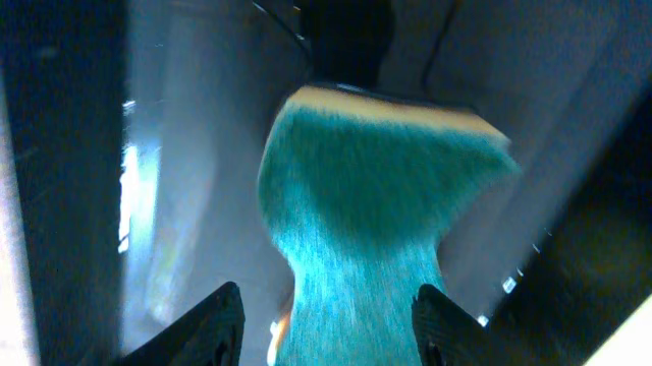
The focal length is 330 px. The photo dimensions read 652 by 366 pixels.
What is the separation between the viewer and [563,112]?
0.382 ft

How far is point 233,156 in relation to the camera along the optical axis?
12.7 cm

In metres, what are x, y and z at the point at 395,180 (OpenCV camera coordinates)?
(0.019, -0.001, 0.093)

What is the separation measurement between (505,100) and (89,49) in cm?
13.5

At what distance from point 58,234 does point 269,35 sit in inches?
3.85

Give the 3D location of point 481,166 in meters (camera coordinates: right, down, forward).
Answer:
(0.042, -0.005, 0.091)

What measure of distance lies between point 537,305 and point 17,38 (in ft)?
0.636

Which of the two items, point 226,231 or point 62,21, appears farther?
point 226,231

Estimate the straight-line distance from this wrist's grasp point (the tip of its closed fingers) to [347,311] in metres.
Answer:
0.026

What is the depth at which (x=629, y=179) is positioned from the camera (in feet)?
0.374

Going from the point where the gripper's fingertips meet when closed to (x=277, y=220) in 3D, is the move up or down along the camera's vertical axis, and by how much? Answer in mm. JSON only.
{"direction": "up", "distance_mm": 22}

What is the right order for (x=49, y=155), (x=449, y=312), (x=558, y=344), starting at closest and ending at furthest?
1. (x=449, y=312)
2. (x=49, y=155)
3. (x=558, y=344)

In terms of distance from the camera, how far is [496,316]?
0.156 metres

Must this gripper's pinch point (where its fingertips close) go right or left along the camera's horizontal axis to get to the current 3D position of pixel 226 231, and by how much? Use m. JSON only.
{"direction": "left", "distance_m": 0.043}

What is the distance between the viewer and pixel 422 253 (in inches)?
4.19

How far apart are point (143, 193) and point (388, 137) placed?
0.343 feet

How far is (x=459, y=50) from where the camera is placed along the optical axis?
10.9 centimetres

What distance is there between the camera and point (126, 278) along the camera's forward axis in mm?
155

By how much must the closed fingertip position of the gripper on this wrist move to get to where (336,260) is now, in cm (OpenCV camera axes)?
(0.3, -0.9, 1.2)

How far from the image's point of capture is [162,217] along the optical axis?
14.0cm

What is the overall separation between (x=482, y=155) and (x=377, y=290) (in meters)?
0.056

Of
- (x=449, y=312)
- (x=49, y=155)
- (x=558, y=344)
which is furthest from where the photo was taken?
(x=558, y=344)

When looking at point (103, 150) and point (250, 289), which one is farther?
point (250, 289)

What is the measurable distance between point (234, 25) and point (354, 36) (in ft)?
0.128

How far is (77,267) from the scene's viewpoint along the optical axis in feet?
0.411

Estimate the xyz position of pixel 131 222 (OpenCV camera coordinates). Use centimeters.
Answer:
(-8.5, 1.7, 14.1)

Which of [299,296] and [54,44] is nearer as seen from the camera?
[54,44]
